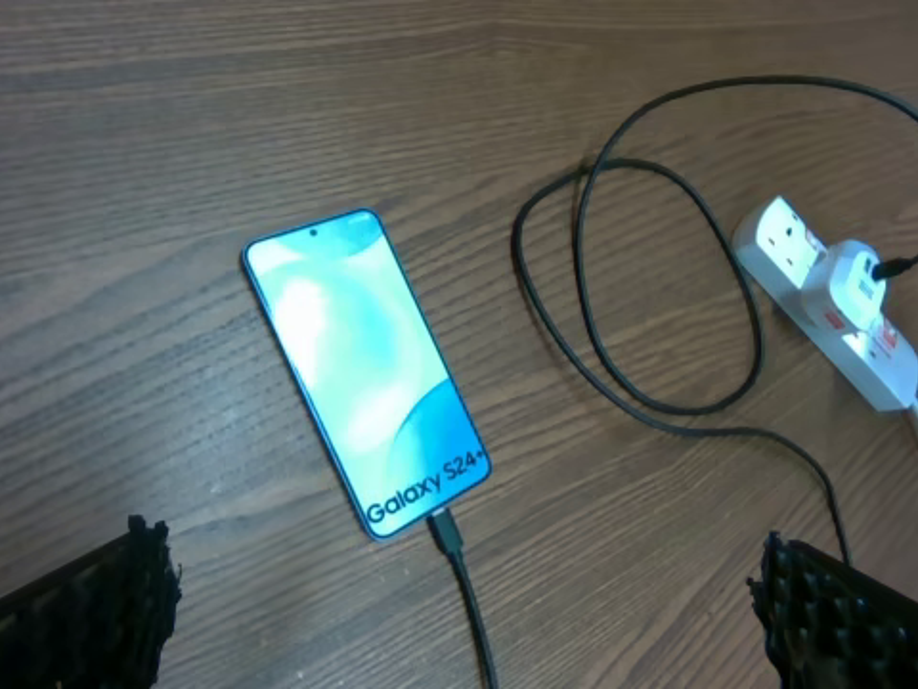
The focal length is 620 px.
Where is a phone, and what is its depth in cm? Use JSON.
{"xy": [387, 408], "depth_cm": 31.2}
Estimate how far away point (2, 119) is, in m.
0.27
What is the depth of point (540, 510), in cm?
35.1
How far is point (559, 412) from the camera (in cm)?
37.1
